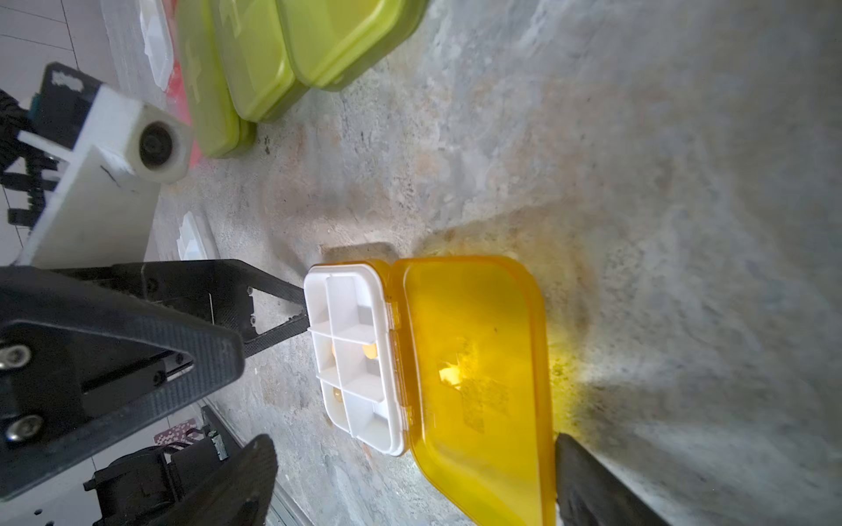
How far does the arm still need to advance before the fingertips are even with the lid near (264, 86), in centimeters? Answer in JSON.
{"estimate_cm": 11.9}
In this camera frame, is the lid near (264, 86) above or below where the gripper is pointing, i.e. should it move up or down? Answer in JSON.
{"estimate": "up"}
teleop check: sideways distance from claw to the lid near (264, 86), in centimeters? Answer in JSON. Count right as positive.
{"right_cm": -7.7}
